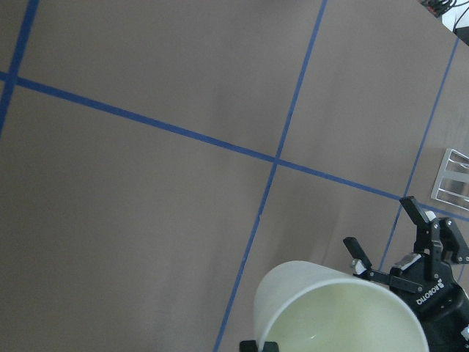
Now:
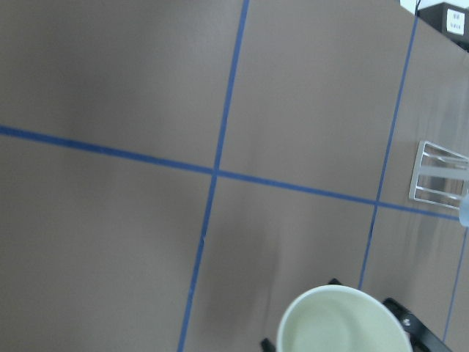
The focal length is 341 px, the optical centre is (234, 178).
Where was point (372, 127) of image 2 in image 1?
[409, 129]
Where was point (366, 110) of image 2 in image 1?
[406, 113]
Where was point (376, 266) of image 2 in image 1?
[394, 256]
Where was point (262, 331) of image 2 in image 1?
hidden
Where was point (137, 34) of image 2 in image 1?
out of view
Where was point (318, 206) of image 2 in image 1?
[354, 196]
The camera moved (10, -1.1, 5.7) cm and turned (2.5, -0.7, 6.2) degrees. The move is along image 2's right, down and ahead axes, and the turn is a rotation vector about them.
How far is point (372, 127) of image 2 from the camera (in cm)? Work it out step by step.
In image 1: (409, 129)
Lens distortion: small
With the camera's turn undone = (409, 129) rotated by (-2.5, 0.7, -6.2) degrees = (408, 125)
Parallax in x = 408 - 372 = 36 px
Pixels from centre = 408 - 234 = 174 px
Depth = (focal length · move right - pixels from centre · move ahead) / parallax = (341 · 10 - 174 · 5.7) / 36 = (3410 - 991.8) / 36 = 2418.2 / 36 = 67.2 cm
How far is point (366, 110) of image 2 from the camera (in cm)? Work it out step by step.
In image 1: (406, 113)
Lens distortion: small
With the camera's turn undone = (406, 113) rotated by (-2.5, 0.7, -6.2) degrees = (403, 110)
Parallax in x = 403 - 366 = 37 px
Pixels from centre = 403 - 234 = 169 px
Depth = (focal length · move right - pixels from centre · move ahead) / parallax = (341 · 10 - 169 · 5.7) / 37 = (3410 - 963.3) / 37 = 2446.7 / 37 = 66.1 cm
